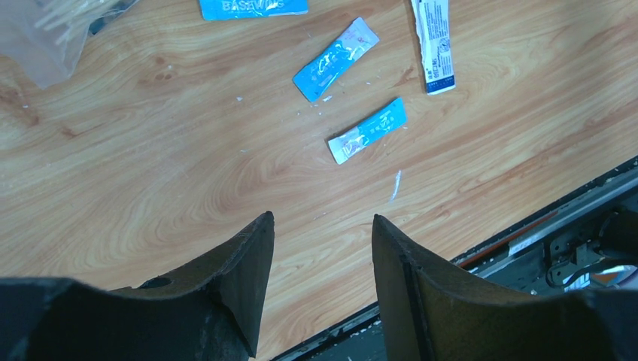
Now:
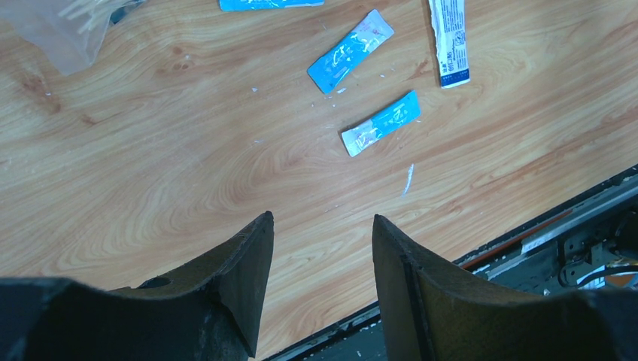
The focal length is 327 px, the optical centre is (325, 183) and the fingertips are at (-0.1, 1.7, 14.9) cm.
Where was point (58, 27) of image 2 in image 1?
[35, 38]
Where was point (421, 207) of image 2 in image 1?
[409, 212]
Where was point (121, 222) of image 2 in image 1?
[105, 235]
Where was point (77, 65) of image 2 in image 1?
[55, 77]
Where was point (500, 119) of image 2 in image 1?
[486, 124]
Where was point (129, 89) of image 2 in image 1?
[110, 100]
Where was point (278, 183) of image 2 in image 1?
[265, 192]
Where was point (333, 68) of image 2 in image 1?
[319, 76]
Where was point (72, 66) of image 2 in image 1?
[49, 78]
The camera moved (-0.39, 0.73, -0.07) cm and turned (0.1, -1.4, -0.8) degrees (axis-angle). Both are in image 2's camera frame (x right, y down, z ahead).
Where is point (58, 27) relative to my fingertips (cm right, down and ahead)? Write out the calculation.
Same point in image 1: (35, 38)
Lens distortion: small
Without the rotation = (35, 38) rotated by (-0.1, 1.4, 0.8) degrees = (51, 38)
Disparity in y = 38 - 27 = 11 px
Pixels from centre = 38 - 183 = -145 px
Depth = (focal length * move down - pixels from centre * move ahead) / disparity = (327 * 0.73 - (-145) * (-0.07)) / 11 = (238.71 - 10.15) / 11 = 228.56 / 11 = 20.8 cm
Right of the camera ≈ -17.2 cm
Down from the camera ≈ -10.1 cm
Offset = (right, down, depth) - fingertips = (-17.2, -10.1, 20.8) - (-0.1, 1.7, 14.9) = (-17.1, -11.8, 5.9) cm
Between the fingers? no
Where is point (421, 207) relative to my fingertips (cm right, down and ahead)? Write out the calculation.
Same point in image 1: (409, 212)
Lens distortion: small
Without the rotation = (409, 212) rotated by (-0.1, 1.4, 0.8) degrees = (417, 214)
Disparity in y = 214 - 207 = 7 px, too small to triangulate
Depth by eye ≈ 32.2 cm
Right of the camera ≈ 9.6 cm
Down from the camera ≈ 2.3 cm
Offset = (right, down, depth) - fingertips = (9.6, 2.3, 32.2) - (-0.1, 1.7, 14.9) = (9.7, 0.6, 17.3) cm
Between the fingers? no
